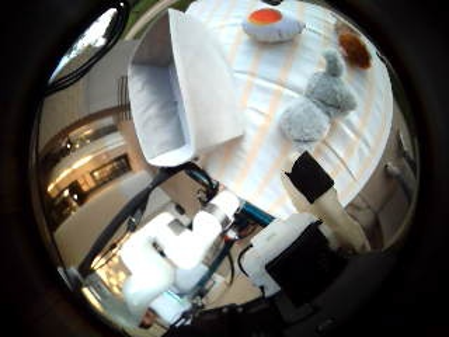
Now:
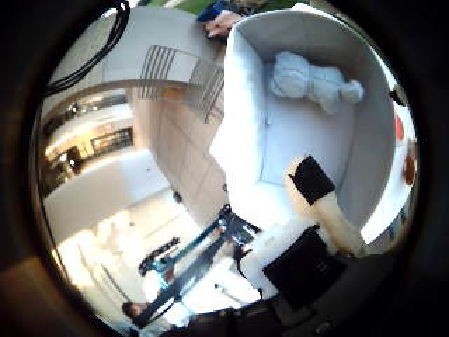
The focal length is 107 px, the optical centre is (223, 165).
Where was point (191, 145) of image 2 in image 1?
hidden
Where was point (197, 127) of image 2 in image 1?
hidden
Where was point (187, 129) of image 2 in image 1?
hidden
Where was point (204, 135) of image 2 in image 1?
hidden
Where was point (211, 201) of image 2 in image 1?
hidden
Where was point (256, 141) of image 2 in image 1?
[161, 115]
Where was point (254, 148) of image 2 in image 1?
[160, 119]
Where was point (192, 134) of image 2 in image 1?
hidden
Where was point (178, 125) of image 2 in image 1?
hidden
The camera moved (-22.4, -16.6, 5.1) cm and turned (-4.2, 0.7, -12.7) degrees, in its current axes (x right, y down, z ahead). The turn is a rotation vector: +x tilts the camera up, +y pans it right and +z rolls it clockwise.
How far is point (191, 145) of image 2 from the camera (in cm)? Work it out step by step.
In image 1: hidden, so can't triangulate
Estimated depth ≈ 183.9 cm
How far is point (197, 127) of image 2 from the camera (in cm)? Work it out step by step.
In image 1: hidden, so can't triangulate
Estimated depth ≈ 160.4 cm
